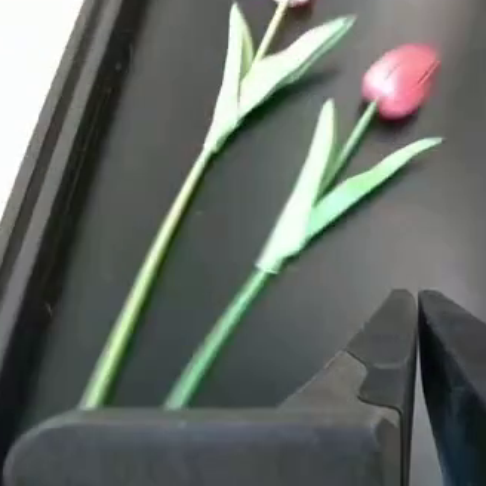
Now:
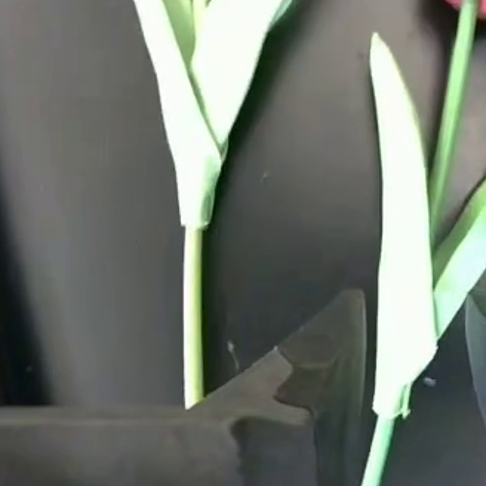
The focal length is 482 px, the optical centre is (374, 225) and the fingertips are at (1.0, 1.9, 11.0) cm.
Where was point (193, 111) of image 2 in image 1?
[233, 99]
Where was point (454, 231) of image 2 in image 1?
[330, 189]
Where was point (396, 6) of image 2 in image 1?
[350, 97]
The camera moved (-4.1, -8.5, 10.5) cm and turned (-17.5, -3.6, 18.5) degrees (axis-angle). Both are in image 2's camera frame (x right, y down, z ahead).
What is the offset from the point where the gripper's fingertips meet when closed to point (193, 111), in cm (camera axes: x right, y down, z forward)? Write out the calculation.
Same point in image 1: (233, 99)
Lens distortion: small
With the camera's turn undone = (233, 99) rotated by (17.5, 3.6, -18.5) degrees = (189, -15)
Parallax in y = -15 - 111 = -126 px
Pixels from centre = -15 - 225 = -240 px
Depth = (focal length * move down - pixels from centre * move ahead) / parallax = (482 * (-8.5) - (-240) * 10.5) / (-126) = (-4097 - (-2520)) / (-126) = -1577 / (-126) = 12.5 cm
Right of the camera = (x - centre x) * depth / focal length = (193 - 374) * 12.5 / 482 = -4.7 cm
Down from the camera = (y - centre y) * depth / focal length = (111 - 225) * 12.5 / 482 = -3.0 cm
From the fingertips = (right, down, depth) - fingertips = (-4.7, -3.0, 12.5) - (1.0, 1.9, 11.0) = (-5.7, -4.9, 1.5) cm
Would closing now pinch that exact spot? no
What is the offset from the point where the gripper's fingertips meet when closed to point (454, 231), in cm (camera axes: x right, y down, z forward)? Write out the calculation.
Same point in image 1: (330, 189)
Lens distortion: small
With the camera's turn undone = (330, 189) rotated by (17.5, 3.6, -18.5) degrees = (324, 48)
Parallax in y = 48 - 231 = -183 px
Pixels from centre = 48 - 225 = -177 px
Depth = (focal length * move down - pixels from centre * move ahead) / parallax = (482 * (-8.5) - (-177) * 10.5) / (-183) = (-4097 - (-1858.5)) / (-183) = -2238.5 / (-183) = 12.2 cm
Right of the camera = (x - centre x) * depth / focal length = (454 - 374) * 12.2 / 482 = 2.0 cm
Down from the camera = (y - centre y) * depth / focal length = (231 - 225) * 12.2 / 482 = 0.2 cm
From the fingertips = (right, down, depth) - fingertips = (2.0, 0.2, 12.2) - (1.0, 1.9, 11.0) = (1.0, -1.7, 1.2) cm
Would closing now pinch that exact spot? no
